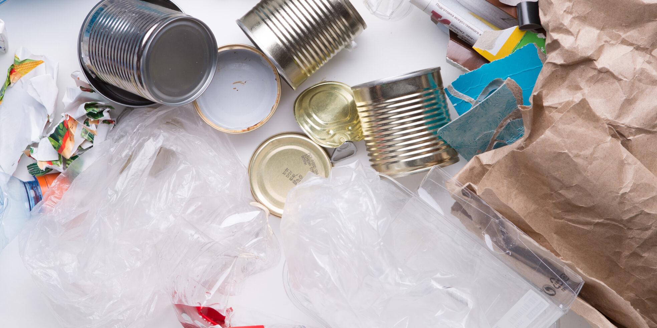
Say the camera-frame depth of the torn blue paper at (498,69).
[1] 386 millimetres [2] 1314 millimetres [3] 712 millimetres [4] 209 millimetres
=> [1] 386 millimetres
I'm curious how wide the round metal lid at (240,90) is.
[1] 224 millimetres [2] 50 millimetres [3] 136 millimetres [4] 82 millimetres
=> [4] 82 millimetres
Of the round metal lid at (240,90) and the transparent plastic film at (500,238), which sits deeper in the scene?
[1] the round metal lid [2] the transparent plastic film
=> [1] the round metal lid
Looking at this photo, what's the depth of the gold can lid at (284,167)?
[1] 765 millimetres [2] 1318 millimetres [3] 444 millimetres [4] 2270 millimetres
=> [3] 444 millimetres
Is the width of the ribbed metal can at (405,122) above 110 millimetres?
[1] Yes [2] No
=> [2] No
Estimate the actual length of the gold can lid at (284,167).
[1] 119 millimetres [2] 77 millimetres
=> [2] 77 millimetres
